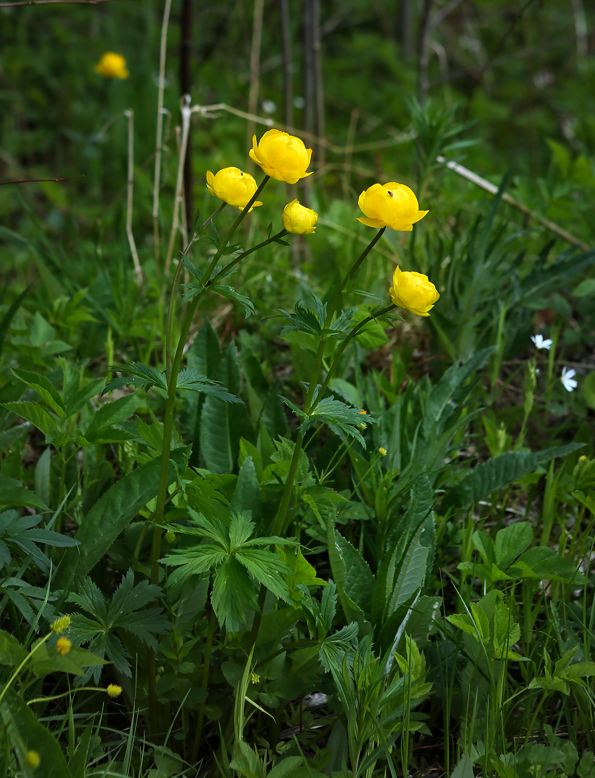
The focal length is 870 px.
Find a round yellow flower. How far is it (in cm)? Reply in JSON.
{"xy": [390, 207], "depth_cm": 61.0}
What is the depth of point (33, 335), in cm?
99.3
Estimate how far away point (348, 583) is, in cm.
76.9
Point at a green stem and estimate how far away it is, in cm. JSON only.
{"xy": [167, 429], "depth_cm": 67.1}
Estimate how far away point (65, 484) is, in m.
0.878
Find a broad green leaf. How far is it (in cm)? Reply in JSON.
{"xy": [115, 515], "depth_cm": 76.4}
